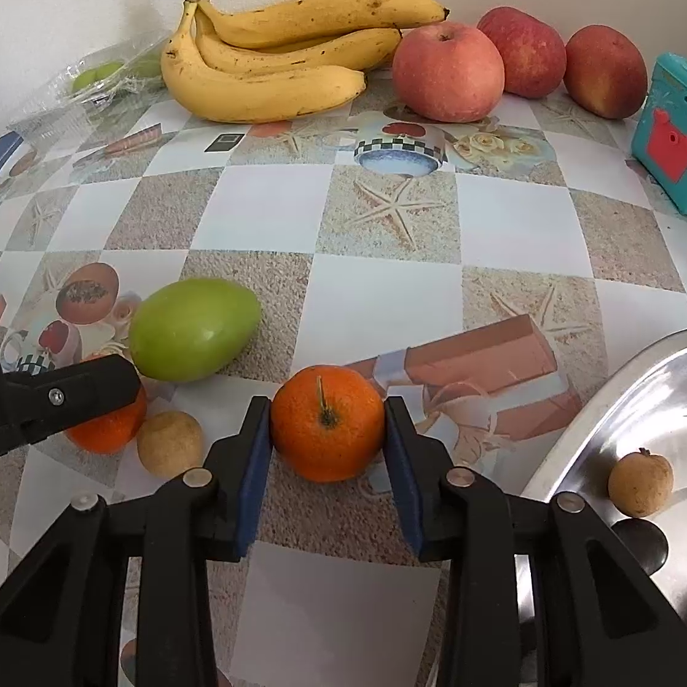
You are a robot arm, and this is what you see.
Operator: Let's figure out how wide the orange @ (326, 413) is. [centimeters] Number only.
Robot: 3.4
